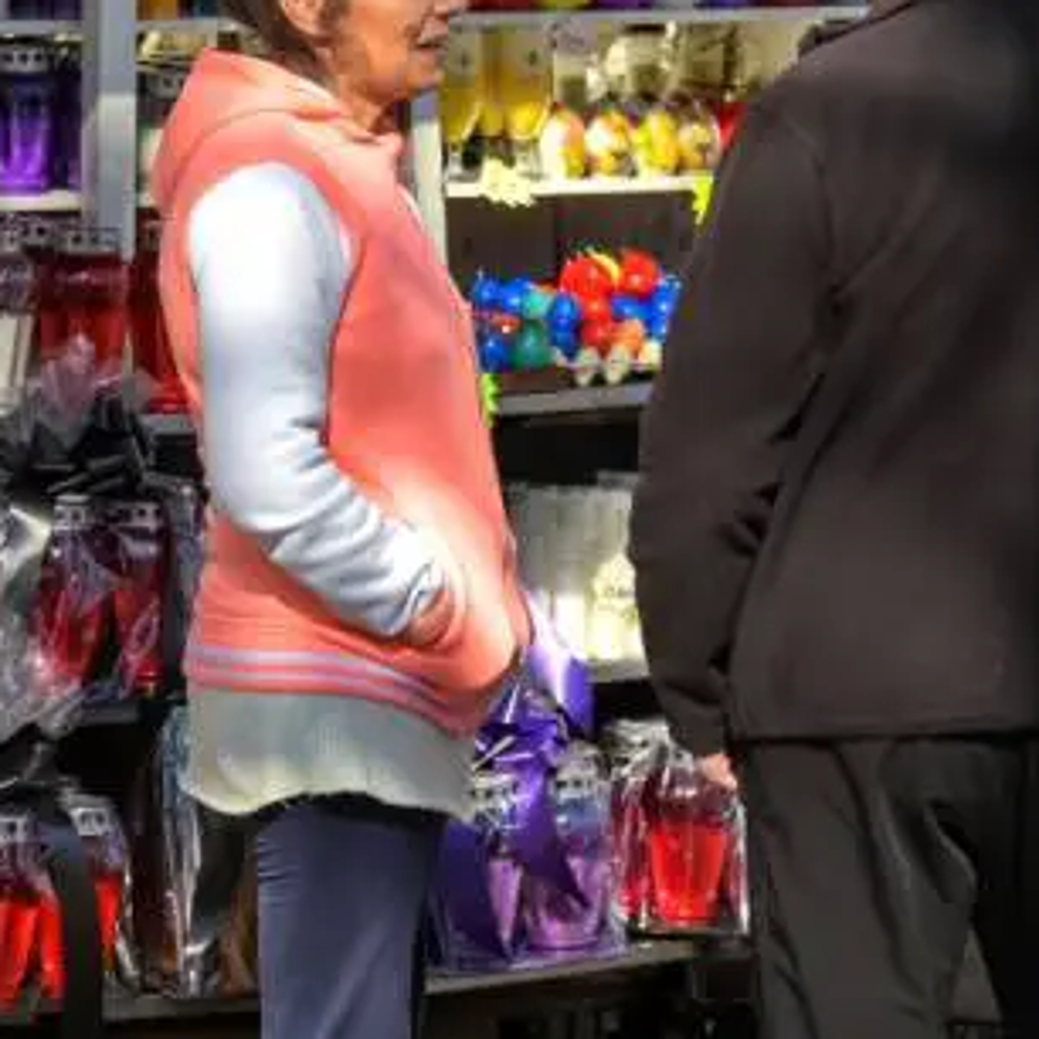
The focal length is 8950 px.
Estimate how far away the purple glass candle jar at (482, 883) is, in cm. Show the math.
Opposite edges: (481, 771), (475, 972)
True size ≈ 26.4 cm
Size in the image = sqrt((481 - 475)^2 + (972 - 771)^2) = 201 px
Distance = focal length * true size / size in the image = 8950 * 26.4 / 201 = 1175.5 cm
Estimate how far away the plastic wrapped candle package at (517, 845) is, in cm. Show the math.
Opposite edges: (524, 683), (524, 963)
True size ≈ 37.2 cm
Size in the image = 963 - 683 = 280 px
Distance = focal length * true size / size in the image = 8950 * 37.2 / 280 = 1189.1 cm
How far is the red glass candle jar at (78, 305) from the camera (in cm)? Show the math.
Opposite edges: (98, 228), (96, 362)
True size ≈ 18.0 cm
Size in the image = sqrt((98 - 96)^2 + (362 - 228)^2) = 134 px
Distance = focal length * true size / size in the image = 8950 * 18.0 / 134 = 1202.2 cm
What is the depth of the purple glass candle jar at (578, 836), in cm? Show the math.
Opposite edges: (572, 744), (591, 955)
True size ≈ 28.3 cm
Size in the image = sqrt((591 - 572)^2 + (955 - 744)^2) = 212 px
Distance = focal length * true size / size in the image = 8950 * 28.3 / 212 = 1194.7 cm
